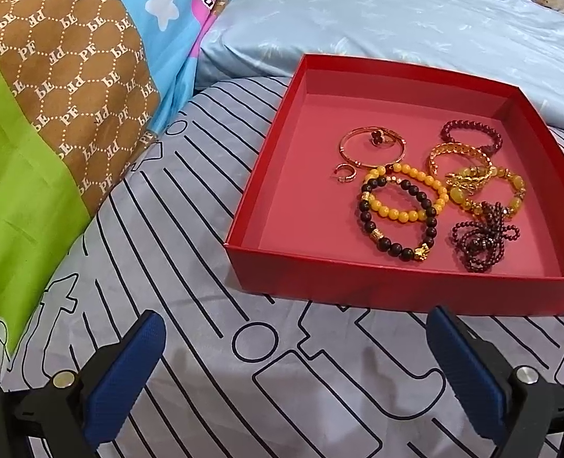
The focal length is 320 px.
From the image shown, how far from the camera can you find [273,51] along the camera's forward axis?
35.2 cm

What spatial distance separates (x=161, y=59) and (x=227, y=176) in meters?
0.178

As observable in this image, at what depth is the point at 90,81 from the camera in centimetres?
22.7

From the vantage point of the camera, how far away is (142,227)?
0.234 m

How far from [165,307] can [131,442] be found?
0.296 feet

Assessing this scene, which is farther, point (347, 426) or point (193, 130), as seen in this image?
point (193, 130)

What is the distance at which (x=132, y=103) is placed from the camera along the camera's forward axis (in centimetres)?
27.9

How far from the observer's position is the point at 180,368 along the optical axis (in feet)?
0.555

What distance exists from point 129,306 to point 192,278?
1.90 inches

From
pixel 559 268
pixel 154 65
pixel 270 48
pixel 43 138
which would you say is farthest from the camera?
pixel 270 48

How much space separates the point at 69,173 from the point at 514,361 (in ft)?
1.131

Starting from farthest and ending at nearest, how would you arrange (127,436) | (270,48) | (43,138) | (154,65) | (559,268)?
1. (270,48)
2. (154,65)
3. (43,138)
4. (559,268)
5. (127,436)

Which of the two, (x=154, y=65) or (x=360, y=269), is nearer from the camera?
(x=360, y=269)

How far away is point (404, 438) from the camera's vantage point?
5.34 inches

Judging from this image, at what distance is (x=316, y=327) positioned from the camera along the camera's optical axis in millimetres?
181

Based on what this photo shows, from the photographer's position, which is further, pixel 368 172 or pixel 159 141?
pixel 159 141

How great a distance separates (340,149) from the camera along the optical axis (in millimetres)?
270

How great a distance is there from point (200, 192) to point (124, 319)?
4.56 inches

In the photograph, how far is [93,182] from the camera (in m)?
0.249

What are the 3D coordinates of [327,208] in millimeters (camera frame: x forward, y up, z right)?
(233, 15, 33)

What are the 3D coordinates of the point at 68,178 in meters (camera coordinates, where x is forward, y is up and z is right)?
(0.217, 0.038, -0.172)

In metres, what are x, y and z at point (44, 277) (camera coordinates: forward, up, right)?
(0.205, -0.040, -0.189)

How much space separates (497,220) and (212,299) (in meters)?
0.205
